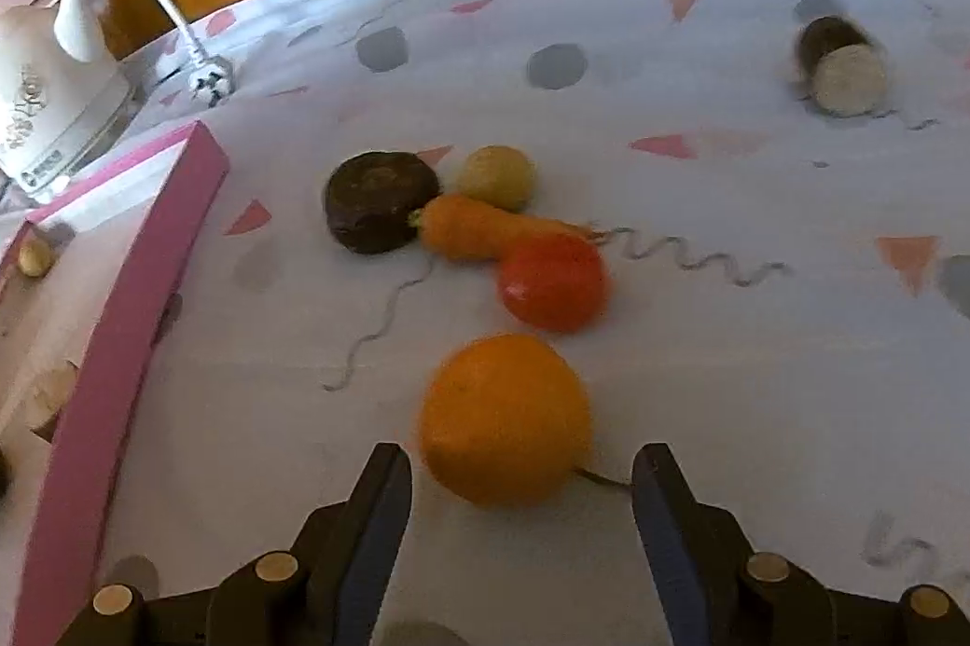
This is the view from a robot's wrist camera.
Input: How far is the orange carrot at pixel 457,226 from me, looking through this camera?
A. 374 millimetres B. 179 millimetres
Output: B. 179 millimetres
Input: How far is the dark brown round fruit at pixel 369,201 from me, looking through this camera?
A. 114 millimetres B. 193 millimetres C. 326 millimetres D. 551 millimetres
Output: B. 193 millimetres
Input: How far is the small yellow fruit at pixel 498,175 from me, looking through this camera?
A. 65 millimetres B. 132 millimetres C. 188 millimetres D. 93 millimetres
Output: C. 188 millimetres
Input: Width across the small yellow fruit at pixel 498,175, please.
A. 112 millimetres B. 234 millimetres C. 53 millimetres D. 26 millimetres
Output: D. 26 millimetres
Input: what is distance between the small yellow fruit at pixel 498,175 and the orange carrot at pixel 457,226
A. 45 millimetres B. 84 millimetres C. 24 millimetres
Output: C. 24 millimetres
